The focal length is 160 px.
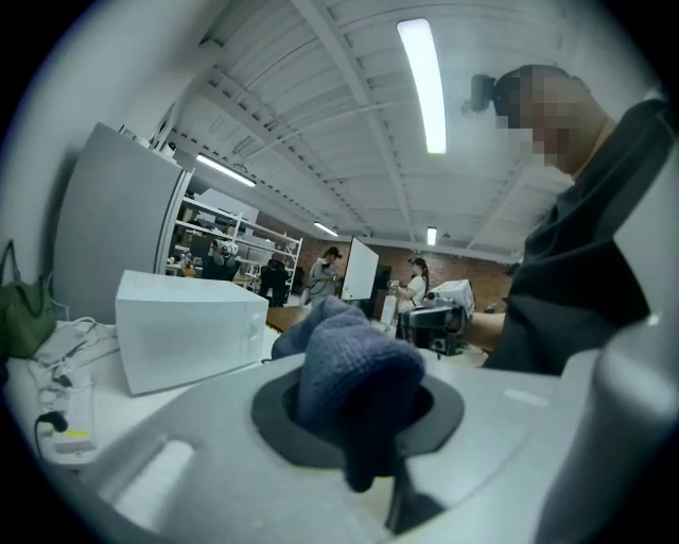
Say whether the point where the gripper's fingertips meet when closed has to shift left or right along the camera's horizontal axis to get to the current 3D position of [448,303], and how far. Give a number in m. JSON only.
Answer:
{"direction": "right", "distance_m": 0.197}

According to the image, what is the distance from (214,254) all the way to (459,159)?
10.553 feet

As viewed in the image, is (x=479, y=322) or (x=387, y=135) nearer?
(x=479, y=322)

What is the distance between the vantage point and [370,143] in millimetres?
1702

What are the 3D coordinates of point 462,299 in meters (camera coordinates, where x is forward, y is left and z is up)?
(0.268, -0.228, -0.055)

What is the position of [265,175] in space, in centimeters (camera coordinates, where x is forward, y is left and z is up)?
(285.6, 163.9, 198.5)

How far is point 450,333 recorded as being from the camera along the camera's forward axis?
0.870ft

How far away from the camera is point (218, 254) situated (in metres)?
1.604

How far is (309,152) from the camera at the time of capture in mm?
2065

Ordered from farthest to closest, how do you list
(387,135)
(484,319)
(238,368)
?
1. (387,135)
2. (238,368)
3. (484,319)

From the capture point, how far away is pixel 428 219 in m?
3.321

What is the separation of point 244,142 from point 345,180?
71.51 inches

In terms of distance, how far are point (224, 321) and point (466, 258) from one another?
511.6 centimetres

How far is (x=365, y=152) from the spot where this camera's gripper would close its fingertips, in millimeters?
2456

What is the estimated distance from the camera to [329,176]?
2647 mm

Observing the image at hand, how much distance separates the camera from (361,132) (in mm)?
1546

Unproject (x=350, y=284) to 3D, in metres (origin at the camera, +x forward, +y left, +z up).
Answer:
(2.150, -0.085, -0.180)

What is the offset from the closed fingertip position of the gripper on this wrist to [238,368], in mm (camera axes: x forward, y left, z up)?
(325, 368, -277)

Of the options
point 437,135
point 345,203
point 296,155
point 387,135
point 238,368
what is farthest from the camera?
point 345,203

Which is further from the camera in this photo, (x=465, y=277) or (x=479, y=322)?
(x=465, y=277)

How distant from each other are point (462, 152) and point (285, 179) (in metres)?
3.038

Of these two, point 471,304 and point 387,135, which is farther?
point 387,135

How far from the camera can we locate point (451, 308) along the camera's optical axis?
0.265 m

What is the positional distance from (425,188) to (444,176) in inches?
16.54

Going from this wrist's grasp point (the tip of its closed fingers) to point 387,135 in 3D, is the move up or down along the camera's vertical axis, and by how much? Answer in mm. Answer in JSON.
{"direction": "up", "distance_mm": 1591}

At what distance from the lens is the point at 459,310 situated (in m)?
0.267

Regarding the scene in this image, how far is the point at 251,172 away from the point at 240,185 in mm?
482
